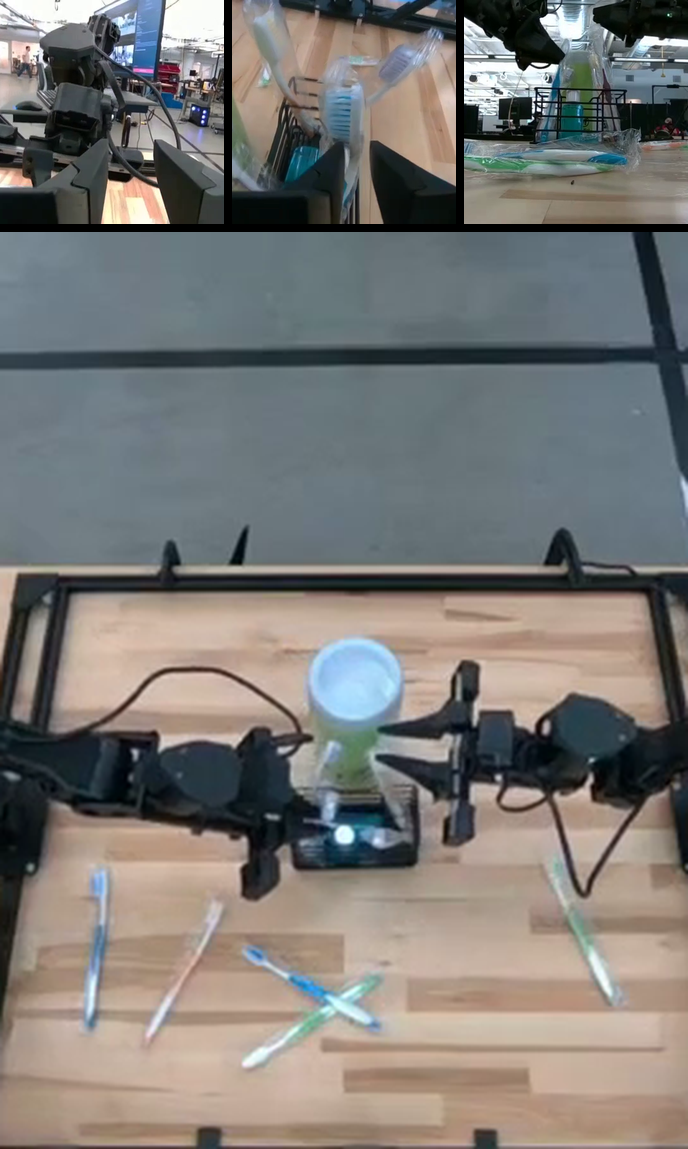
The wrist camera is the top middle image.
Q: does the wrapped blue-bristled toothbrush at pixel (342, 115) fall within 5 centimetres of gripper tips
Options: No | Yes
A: Yes
